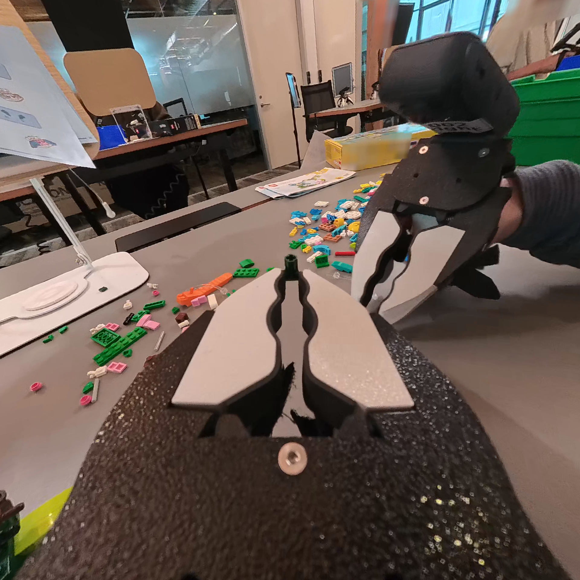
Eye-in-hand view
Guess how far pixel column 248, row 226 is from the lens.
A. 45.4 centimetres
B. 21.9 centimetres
A. 45.4 centimetres
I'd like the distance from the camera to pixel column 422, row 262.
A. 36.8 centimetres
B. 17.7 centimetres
B. 17.7 centimetres
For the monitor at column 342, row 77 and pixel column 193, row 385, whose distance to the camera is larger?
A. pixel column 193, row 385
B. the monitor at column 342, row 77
B. the monitor at column 342, row 77
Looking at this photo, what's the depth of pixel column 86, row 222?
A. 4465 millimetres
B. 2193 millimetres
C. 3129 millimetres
C. 3129 millimetres
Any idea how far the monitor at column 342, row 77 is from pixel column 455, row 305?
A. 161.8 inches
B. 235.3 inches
A. 161.8 inches
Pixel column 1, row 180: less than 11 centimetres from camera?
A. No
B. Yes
A. No
